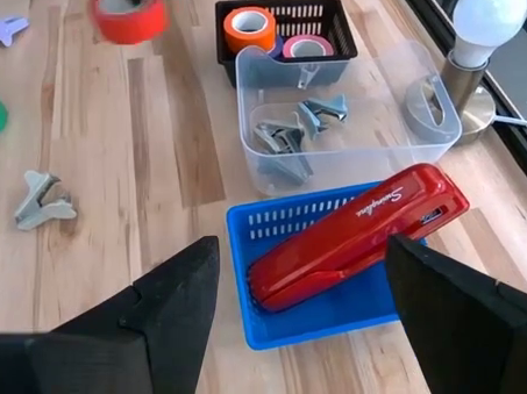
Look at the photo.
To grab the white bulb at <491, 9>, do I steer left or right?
right
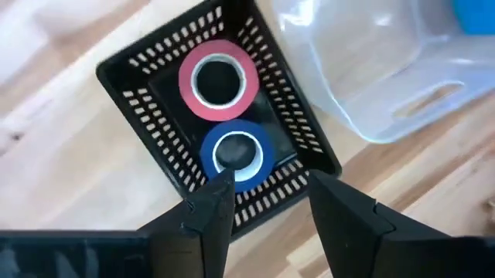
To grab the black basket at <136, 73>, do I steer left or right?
left
